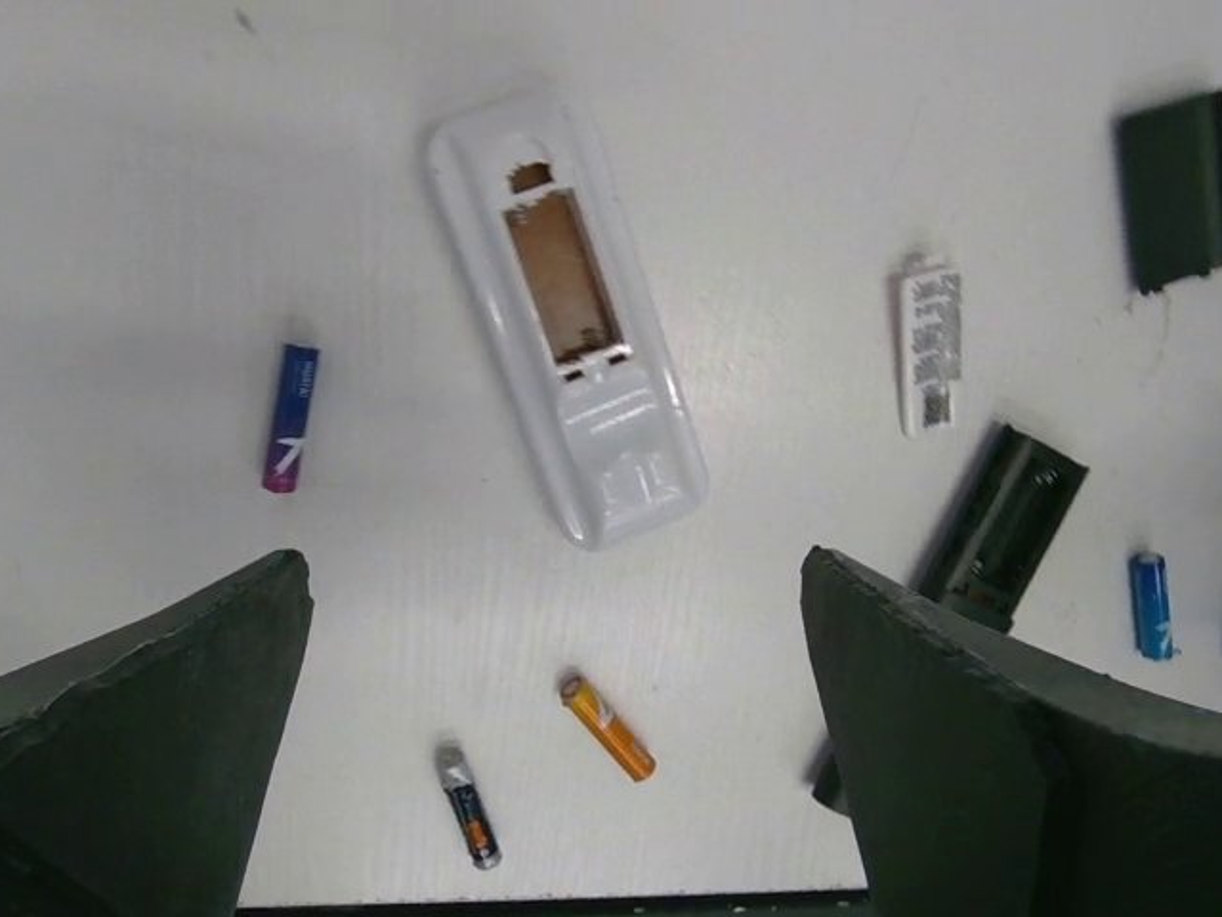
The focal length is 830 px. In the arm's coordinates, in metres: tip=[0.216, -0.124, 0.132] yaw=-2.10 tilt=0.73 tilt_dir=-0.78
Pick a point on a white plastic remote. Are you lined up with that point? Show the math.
White plastic remote: at (569, 327)
Spot straight below the gripper: (486, 466)
Offset right in the picture ≈ 0.022 m
Offset up in the picture ≈ 0.043 m
Picture right, in the arm's axes = (cos(yaw), sin(yaw)) = (cos(-2.10), sin(-2.10)) = (-0.505, -0.863)
Picture up, in the arm's axes = (-sin(yaw), cos(yaw)) = (0.863, -0.505)
Move = offset right × picture right + offset up × picture up = 0.022 × (-0.505, -0.863) + 0.043 × (0.863, -0.505) = (0.026, -0.041) m
New position = tip + move = (0.216, -0.124) + (0.026, -0.041) = (0.242, -0.165) m
Length of the move = √(0.026² + (-0.041)²) = 0.049 m
Lined up (within 0.02 m)? 0.049 ≥ 0.02, so no
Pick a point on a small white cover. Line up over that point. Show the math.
Small white cover: at (932, 344)
Spot straight below the gripper: (486, 466)
Offset right in the picture ≈ 0.148 m
Offset up in the picture ≈ 0.038 m
Picture right, in the arm's axes = (cos(yaw), sin(yaw)) = (cos(-2.10), sin(-2.10)) = (-0.505, -0.863)
Picture up, in the arm's axes = (-sin(yaw), cos(yaw)) = (0.863, -0.505)
Move = offset right × picture right + offset up × picture up = 0.148 × (-0.505, -0.863) + 0.038 × (0.863, -0.505) = (-0.042, -0.147) m
New position = tip + move = (0.216, -0.124) + (-0.042, -0.147) = (0.174, -0.271) m
Length of the move = √((-0.042)² + (-0.147)²) = 0.153 m
Lined up before moving (within 0.02 m)? 0.153 ≥ 0.02, so no
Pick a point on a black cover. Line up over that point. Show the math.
Black cover: at (1179, 188)
Spot straight below the gripper: (486, 466)
Offset right in the picture ≈ 0.237 m
Offset up in the picture ≈ 0.091 m
Picture right, in the arm's axes = (cos(yaw), sin(yaw)) = (cos(-2.10), sin(-2.10)) = (-0.505, -0.863)
Picture up, in the arm's axes = (-sin(yaw), cos(yaw)) = (0.863, -0.505)
Move = offset right × picture right + offset up × picture up = 0.237 × (-0.505, -0.863) + 0.091 × (0.863, -0.505) = (-0.041, -0.250) m
New position = tip + move = (0.216, -0.124) + (-0.041, -0.250) = (0.175, -0.374) m
Length of the move = √((-0.041)² + (-0.250)²) = 0.253 m
Lined up before moving (within 0.02 m)? 0.253 ≥ 0.02, so no
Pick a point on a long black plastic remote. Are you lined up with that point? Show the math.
Long black plastic remote: at (999, 520)
Spot straight below the gripper: (486, 466)
Offset right in the picture ≈ 0.178 m
Offset up in the picture ≈ -0.023 m
Picture right, in the arm's axes = (cos(yaw), sin(yaw)) = (cos(-2.10), sin(-2.10)) = (-0.505, -0.863)
Picture up, in the arm's axes = (-sin(yaw), cos(yaw)) = (0.863, -0.505)
Move = offset right × picture right + offset up × picture up = 0.178 × (-0.505, -0.863) + (-0.023) × (0.863, -0.505) = (-0.110, -0.142) m
New position = tip + move = (0.216, -0.124) + (-0.110, -0.142) = (0.106, -0.266) m
Length of the move = √((-0.110)² + (-0.142)²) = 0.180 m
Lined up (within 0.02 m)? 0.180 ≥ 0.02, so no
